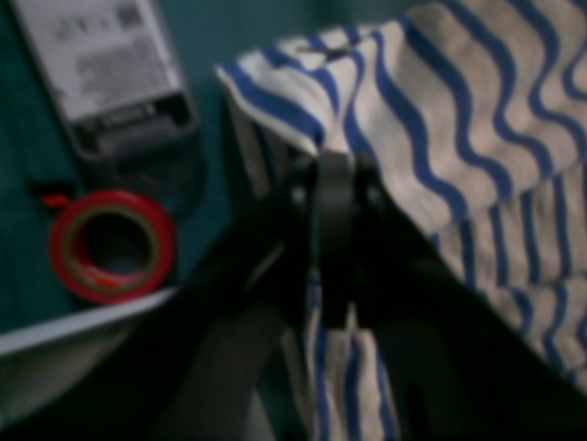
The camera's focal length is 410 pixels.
Question: depth from camera for the surface at x=130, y=40
a) 7.0 centimetres b) 16.4 centimetres c) 10.7 centimetres
Answer: b) 16.4 centimetres

Question: Depth check: is the surface at x=281, y=410 in front of the surface at x=522, y=52 from the camera's point of view?
a) Yes b) No
Answer: b) No

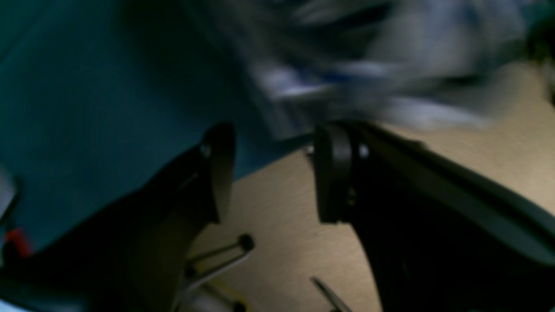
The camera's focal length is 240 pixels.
Question: depth from camera for the surface at x=224, y=297
a) 61.7 centimetres b) 122.1 centimetres
Answer: b) 122.1 centimetres

Question: Depth check: is the surface at x=230, y=230 in front of the surface at x=488, y=131 from the camera's point of view?
a) Yes b) No
Answer: b) No

